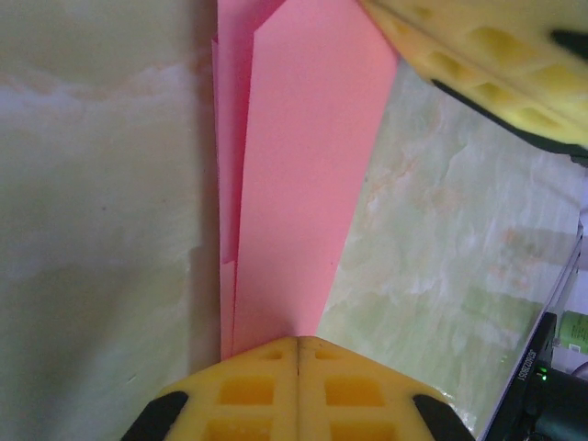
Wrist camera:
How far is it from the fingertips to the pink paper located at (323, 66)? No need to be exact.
about 7cm

